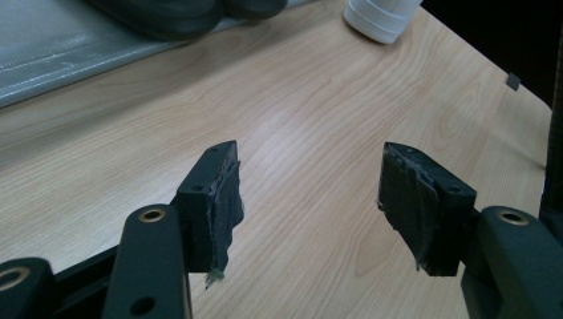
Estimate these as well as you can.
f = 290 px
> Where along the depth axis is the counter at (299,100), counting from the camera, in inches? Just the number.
10.7
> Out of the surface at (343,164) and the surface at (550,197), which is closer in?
surface at (343,164)
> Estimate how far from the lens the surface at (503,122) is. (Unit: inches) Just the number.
15.1
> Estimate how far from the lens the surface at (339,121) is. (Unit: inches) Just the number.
10.8
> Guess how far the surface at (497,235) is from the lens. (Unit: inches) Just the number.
2.4
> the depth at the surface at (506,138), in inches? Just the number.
14.4
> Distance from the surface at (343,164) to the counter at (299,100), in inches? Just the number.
2.9
